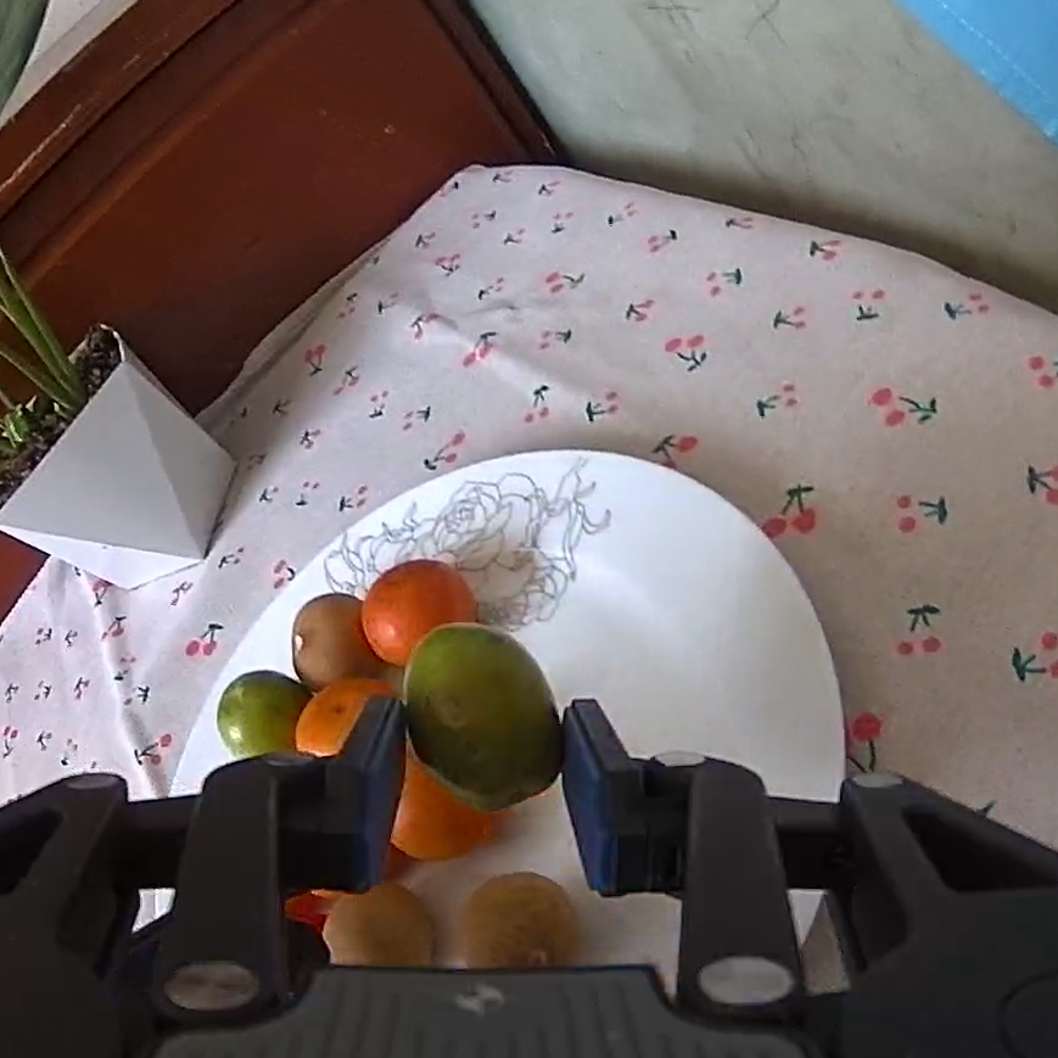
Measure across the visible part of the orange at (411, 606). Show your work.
Physical span ~ 3.0 cm
Endpoints: (366, 635), (461, 576)
Span in the image = sqrt((461 - 366)**2 + (635 - 576)**2) = 112 px
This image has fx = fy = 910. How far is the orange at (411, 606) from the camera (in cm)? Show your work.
Distance = focal length * physical span / span in the image = 910 * 3.0 / 112 = 24.4 cm
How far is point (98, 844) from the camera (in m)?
0.075
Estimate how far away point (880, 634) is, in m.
0.189
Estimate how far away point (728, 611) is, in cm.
20.4
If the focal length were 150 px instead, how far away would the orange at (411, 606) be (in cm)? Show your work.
Distance = focal length * physical span / span in the image = 150 * 3.0 / 112 = 4.0 cm
